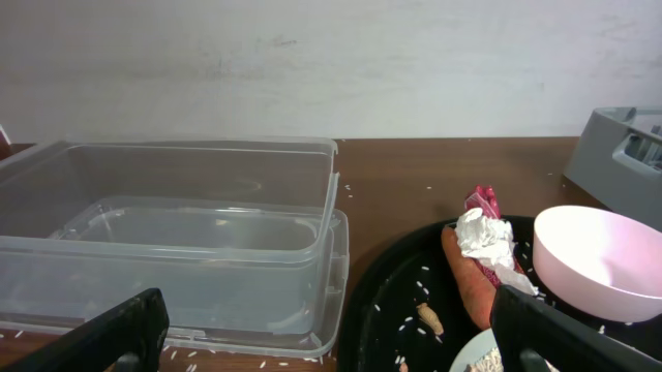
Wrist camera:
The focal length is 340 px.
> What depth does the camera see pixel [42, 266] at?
0.230 m
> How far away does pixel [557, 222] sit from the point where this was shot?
0.335 m
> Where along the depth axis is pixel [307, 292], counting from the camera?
0.234 m
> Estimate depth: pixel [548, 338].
0.072 m
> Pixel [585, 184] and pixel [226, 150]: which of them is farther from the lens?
pixel [585, 184]
